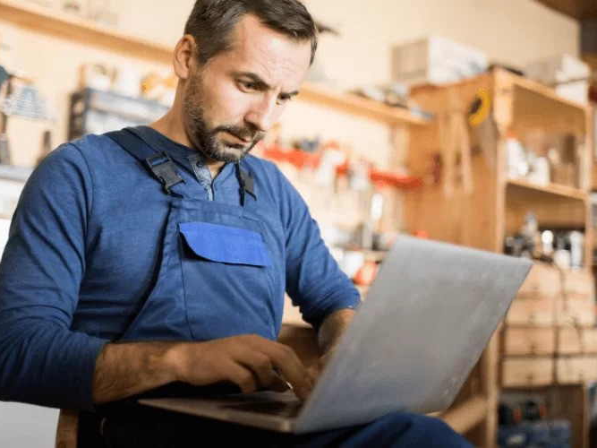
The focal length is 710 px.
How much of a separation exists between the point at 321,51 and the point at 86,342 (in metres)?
2.67

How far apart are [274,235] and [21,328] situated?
53 cm

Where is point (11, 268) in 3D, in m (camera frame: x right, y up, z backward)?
(-0.40, -0.06, -0.98)

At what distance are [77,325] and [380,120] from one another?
273cm

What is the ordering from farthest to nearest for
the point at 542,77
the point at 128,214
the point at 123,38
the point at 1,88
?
the point at 542,77, the point at 123,38, the point at 1,88, the point at 128,214

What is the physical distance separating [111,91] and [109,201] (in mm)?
1384

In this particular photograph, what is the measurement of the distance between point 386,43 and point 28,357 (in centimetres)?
311

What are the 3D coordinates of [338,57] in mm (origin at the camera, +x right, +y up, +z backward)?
(196, 813, -3477)

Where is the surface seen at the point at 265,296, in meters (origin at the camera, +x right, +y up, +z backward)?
(-0.06, -0.13, -1.25)

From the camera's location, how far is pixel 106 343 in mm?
950

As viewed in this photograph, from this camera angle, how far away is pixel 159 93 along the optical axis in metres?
2.58

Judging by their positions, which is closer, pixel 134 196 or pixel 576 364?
pixel 134 196

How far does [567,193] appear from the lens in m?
3.72

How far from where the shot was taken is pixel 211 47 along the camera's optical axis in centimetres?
124

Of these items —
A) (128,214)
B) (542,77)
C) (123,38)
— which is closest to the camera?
(128,214)

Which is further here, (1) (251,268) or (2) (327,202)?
(2) (327,202)

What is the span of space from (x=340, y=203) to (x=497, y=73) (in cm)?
95

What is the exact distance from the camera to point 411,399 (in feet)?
3.17

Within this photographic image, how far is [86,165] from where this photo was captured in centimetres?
112

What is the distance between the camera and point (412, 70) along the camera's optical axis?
361 cm

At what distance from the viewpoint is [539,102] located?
376 cm

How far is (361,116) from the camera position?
11.6ft

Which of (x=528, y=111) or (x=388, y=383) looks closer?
(x=388, y=383)
